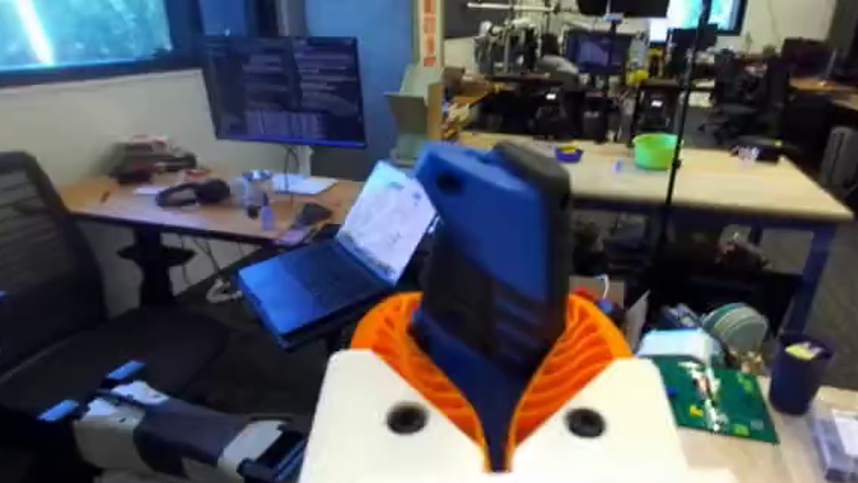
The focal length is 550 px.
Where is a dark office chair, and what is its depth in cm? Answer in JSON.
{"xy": [26, 273], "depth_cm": 161.1}
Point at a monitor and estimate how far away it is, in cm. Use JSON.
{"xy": [286, 88], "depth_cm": 196.2}
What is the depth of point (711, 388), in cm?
85.9
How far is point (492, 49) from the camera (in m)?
5.37
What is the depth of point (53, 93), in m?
2.07
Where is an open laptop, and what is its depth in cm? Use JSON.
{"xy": [353, 250], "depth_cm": 126.3}
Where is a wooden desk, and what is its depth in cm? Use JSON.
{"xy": [202, 205], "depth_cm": 189.9}
